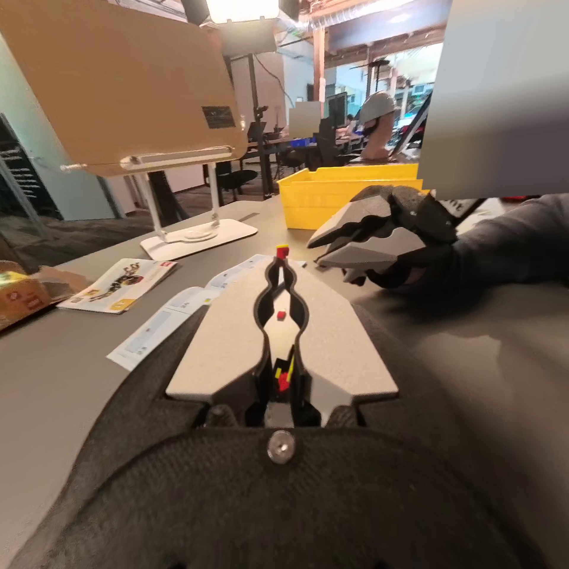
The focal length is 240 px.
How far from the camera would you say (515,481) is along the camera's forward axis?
0.140 meters

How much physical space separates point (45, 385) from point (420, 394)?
12.12 inches

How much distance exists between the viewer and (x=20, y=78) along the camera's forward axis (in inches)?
113.96

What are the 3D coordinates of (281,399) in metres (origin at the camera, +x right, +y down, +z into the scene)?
(-0.003, 0.093, 0.194)

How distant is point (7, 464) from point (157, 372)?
0.684ft

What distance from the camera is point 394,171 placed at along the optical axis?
1.901ft

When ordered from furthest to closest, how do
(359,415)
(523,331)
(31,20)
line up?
(31,20) > (523,331) > (359,415)

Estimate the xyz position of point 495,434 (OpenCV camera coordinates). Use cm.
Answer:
(14.3, 10.2, 16.2)

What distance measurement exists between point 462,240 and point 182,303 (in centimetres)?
35.5

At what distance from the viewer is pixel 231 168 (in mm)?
3133

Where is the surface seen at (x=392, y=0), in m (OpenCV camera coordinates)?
(1.824, -4.787, 4.019)

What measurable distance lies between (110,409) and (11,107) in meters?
5.128

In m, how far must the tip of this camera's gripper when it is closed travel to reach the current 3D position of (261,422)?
0.122

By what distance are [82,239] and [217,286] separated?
361.8cm

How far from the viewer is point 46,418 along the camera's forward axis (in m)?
0.193

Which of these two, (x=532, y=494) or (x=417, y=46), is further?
(x=417, y=46)

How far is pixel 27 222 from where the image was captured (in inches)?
151.80

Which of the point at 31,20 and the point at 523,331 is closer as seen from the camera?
the point at 523,331

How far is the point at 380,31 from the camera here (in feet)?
15.017

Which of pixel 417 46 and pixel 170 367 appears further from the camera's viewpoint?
pixel 417 46

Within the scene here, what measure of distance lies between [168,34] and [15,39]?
224mm

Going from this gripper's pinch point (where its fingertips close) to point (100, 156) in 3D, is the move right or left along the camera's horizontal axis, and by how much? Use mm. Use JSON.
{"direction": "left", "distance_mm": 279}

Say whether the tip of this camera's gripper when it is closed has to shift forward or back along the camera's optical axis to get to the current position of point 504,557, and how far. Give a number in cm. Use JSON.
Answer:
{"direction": "back", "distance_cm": 11.4}

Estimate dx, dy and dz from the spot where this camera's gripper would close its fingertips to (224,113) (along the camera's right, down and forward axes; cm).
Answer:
(-12.7, -34.4, 35.0)

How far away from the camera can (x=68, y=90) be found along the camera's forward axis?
0.335 meters

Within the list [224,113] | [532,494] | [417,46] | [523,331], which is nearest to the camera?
[532,494]

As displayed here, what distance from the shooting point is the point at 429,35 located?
15.718 feet
